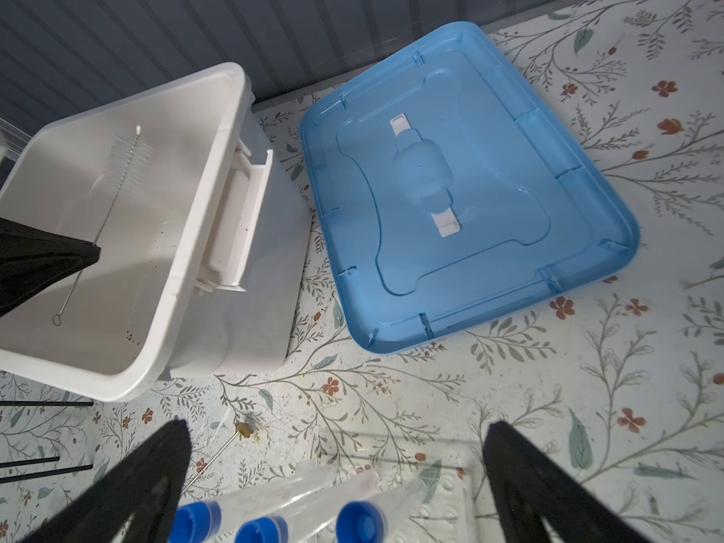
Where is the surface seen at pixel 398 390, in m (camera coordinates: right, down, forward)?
(0.031, 0.099, 0.277)

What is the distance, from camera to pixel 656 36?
30.9 cm

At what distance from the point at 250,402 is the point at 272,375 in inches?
1.36

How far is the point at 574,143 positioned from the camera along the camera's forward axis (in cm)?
28.2

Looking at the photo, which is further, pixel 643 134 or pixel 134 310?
pixel 134 310

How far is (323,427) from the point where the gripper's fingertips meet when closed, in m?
0.212

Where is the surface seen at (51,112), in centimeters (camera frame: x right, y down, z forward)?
(-61.0, -29.2, 54.0)

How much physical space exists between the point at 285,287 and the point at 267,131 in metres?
0.273

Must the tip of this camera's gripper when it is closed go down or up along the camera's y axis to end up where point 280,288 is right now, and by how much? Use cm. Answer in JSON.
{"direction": "up", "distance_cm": 3.3}

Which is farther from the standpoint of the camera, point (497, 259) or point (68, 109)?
point (68, 109)

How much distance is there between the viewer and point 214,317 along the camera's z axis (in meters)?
0.202

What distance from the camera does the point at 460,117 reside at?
344mm

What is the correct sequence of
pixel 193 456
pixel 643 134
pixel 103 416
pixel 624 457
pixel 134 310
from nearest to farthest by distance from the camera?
pixel 624 457 < pixel 643 134 < pixel 193 456 < pixel 103 416 < pixel 134 310

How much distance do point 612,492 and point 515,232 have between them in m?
0.183

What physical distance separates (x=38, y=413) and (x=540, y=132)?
0.734 m

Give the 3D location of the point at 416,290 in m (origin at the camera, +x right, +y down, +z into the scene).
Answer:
(0.050, 0.016, 0.294)

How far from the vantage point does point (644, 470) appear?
216 mm

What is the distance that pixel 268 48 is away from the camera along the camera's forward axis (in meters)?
0.436

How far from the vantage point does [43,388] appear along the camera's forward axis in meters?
0.430

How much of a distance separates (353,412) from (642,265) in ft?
0.844

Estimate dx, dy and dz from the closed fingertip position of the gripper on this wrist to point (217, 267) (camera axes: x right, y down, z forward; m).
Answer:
(-0.082, -0.051, 0.089)

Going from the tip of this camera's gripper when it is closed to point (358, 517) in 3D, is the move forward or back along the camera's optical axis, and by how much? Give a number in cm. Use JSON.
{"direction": "forward", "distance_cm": 2.0}

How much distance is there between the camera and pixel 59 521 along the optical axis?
0.055m

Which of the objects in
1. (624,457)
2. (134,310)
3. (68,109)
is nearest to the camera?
(624,457)

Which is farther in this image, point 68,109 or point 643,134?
point 68,109

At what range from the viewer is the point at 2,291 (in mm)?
195
